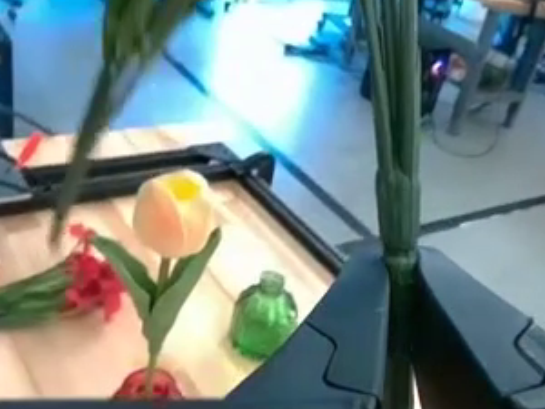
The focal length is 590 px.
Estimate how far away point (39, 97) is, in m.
2.705
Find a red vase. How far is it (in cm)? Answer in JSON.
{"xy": [164, 386], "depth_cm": 38.5}
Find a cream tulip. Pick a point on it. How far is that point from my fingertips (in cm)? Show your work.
Where the fingertips would meet: pixel (412, 276), depth: about 10.9 cm
Cream tulip: pixel (177, 220), depth: about 23.3 cm
Ahead = object depth - fingertip depth = 23.3 - 10.9 = 12.4 cm
Right of the fingertips: about -8.1 cm
Down from the fingertips: about -0.1 cm
Straight-line distance = sqrt(ahead^2 + right^2 + down^2) = sqrt(12.4^2 + (-8.1)^2 + (-0.1)^2) = 14.8 cm
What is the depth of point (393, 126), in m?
0.092
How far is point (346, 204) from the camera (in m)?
2.651
